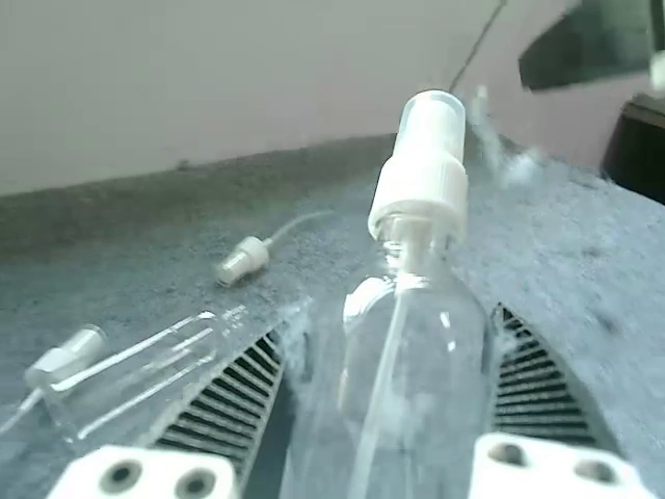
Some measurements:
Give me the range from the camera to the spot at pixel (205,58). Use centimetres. 44.6 centimetres.
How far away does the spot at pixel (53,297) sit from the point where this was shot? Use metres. 0.308 metres.
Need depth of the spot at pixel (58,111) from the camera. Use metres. 0.395 metres.
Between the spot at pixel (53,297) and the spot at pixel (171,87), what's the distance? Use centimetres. 22.8 centimetres.
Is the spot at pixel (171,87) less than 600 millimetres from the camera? Yes.
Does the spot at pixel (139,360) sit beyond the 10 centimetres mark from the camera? Yes.
